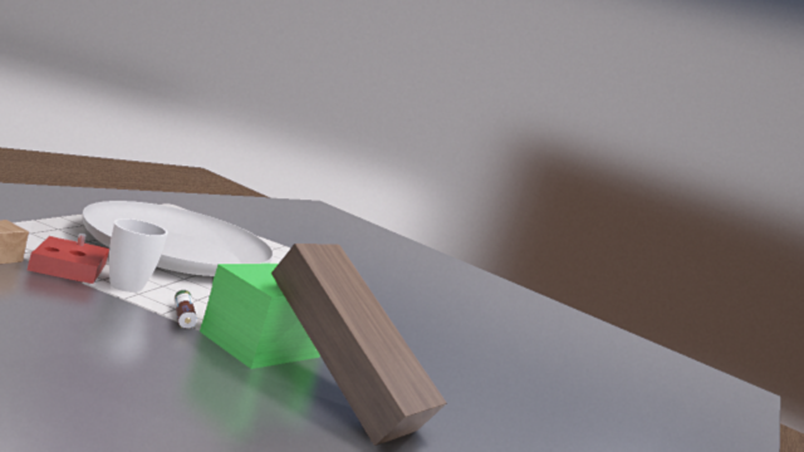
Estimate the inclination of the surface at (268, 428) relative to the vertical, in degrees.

90

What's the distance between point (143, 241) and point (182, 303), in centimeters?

9

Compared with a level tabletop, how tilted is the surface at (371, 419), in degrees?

90

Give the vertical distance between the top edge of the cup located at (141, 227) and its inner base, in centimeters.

7

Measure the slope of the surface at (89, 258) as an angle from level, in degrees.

3

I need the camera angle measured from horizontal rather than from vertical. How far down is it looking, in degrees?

10

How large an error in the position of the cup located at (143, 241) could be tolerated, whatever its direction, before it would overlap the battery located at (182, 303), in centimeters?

4

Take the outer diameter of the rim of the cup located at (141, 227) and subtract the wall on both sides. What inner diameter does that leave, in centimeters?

6

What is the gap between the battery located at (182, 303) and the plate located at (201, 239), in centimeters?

8

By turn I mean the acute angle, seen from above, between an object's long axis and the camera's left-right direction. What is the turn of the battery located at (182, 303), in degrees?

67

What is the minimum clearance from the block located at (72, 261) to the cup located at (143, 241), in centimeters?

1

